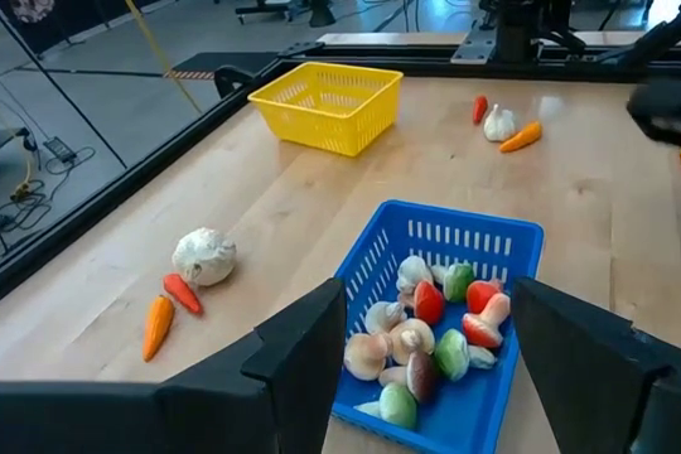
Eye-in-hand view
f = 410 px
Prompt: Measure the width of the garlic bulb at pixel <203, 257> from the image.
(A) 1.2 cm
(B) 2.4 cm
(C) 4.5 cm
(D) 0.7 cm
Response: C

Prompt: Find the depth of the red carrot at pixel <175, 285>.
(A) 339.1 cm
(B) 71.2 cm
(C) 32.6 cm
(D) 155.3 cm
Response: C

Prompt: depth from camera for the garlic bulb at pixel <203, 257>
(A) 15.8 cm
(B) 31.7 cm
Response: B

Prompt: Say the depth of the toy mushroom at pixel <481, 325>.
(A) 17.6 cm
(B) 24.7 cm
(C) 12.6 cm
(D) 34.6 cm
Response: B

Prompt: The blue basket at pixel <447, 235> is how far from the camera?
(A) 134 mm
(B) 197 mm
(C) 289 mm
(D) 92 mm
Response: C

